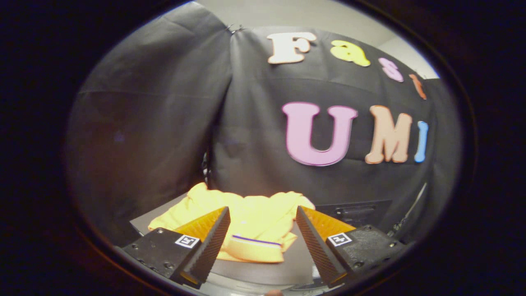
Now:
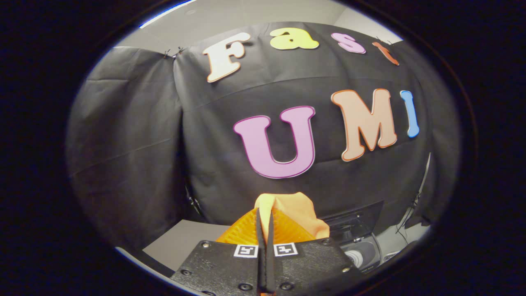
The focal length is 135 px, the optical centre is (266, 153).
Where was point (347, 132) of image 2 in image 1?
[374, 139]
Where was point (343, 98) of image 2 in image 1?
[379, 112]
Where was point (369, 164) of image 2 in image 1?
[381, 173]
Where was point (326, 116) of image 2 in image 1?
[360, 122]
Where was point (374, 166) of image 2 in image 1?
[384, 176]
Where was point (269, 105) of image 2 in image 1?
[321, 98]
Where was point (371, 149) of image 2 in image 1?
[387, 159]
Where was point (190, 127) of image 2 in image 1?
[236, 96]
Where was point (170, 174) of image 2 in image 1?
[199, 135]
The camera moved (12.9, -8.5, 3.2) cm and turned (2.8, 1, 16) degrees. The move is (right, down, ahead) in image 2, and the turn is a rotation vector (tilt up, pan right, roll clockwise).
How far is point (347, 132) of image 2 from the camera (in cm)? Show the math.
Match in image 1: (374, 139)
Lens distortion: too large to triangulate
Depth by eye ≈ 44.4 cm
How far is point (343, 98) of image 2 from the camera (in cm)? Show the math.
Match in image 1: (379, 112)
Lens distortion: too large to triangulate
Depth by eye ≈ 41.1 cm
